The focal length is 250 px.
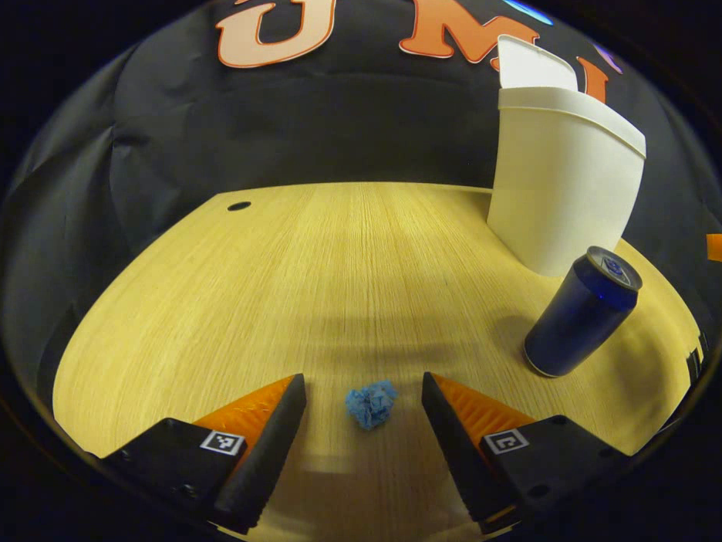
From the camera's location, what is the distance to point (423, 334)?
0.655 ft

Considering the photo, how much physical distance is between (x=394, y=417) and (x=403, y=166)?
55.7 cm

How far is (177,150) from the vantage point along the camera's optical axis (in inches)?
16.30

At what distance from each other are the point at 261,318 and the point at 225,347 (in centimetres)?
4.8

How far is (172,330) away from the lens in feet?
0.64

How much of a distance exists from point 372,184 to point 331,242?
30.2 centimetres

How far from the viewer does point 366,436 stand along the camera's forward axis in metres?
0.13

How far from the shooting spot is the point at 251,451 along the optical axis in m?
0.06

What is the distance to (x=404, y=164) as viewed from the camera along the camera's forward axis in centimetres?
52.5

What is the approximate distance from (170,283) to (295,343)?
0.21m

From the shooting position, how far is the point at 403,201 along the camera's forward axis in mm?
457

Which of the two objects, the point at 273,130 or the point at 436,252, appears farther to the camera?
the point at 273,130

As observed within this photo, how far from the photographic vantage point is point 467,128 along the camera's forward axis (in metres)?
0.46

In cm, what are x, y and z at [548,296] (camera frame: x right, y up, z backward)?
(21.9, -3.3, -22.6)

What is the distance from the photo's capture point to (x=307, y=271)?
0.908 feet

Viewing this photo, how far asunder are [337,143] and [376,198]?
0.590ft

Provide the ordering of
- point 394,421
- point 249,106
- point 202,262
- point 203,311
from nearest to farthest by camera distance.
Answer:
point 394,421, point 203,311, point 202,262, point 249,106

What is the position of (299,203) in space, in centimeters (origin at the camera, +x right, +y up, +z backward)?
(-12.0, 15.0, -45.7)

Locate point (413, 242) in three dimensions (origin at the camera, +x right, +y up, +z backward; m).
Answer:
(0.071, 0.045, -0.329)

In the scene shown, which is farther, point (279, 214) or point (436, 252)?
point (279, 214)

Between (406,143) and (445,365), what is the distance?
0.52m

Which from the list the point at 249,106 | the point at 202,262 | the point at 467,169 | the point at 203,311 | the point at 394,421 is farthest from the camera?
the point at 467,169

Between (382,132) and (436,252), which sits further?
(382,132)
